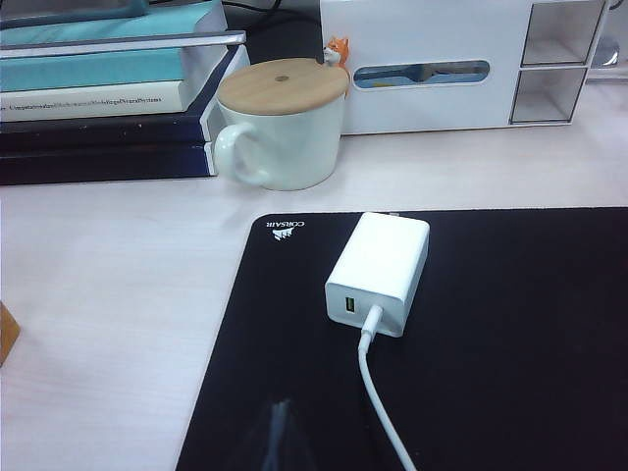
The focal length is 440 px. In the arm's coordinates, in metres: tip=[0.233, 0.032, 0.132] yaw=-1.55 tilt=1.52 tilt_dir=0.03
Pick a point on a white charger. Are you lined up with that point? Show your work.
White charger: at (379, 272)
Going straight down, the gripper lands: below the image
Offset right in the image ≈ 0.032 m
Offset up in the image ≈ 0.129 m
Image right, in the arm's axes = (cos(yaw), sin(yaw)) = (cos(-1.55), sin(-1.55)) = (0.021, -1.000)
Image up, in the arm's axes = (-sin(yaw), cos(yaw)) = (1.000, 0.021)
Move = offset right × image right + offset up × image up = 0.032 × (0.021, -1.000) + 0.129 × (1.000, 0.021) = (0.130, -0.029) m
Goal = tip + move = (0.233, 0.032) + (0.130, -0.029) = (0.363, 0.003) m
Distance to move = √(0.130² + (-0.029)²) = 0.133 m
Lined up (within 0.02 m)? 0.133 ≥ 0.02, so no
